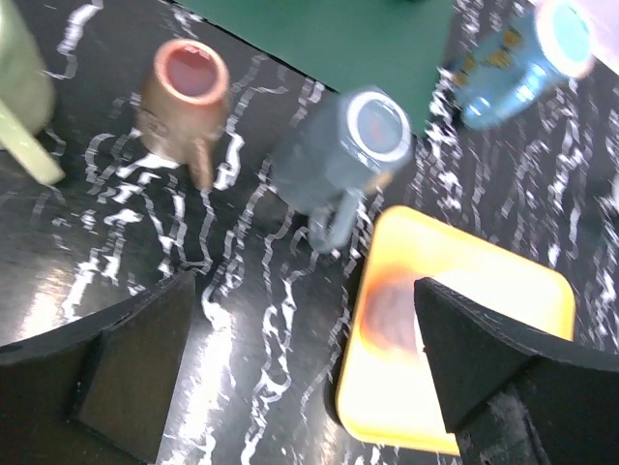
The approach-axis offset between the TCP and the pale green mug at pixel (x=26, y=89) is 0.128 metres.
The lateral offset of the handle at pixel (x=325, y=237) from the gripper fingertips is 0.013 metres to the right.
The arm's lateral step to align the jaws with the brown mug at pixel (x=184, y=111) is 0.079 metres to the left.
In the gripper's forward direction, the gap from the tips to the brown mug at pixel (x=184, y=111) measures 0.129 metres.
For the fingertips to be even with the handle at pixel (x=325, y=237), the arm must advance 0.114 metres.
I need to move sideways to line up with the pale green mug at pixel (x=26, y=89), and the move is 0.169 metres to the left.
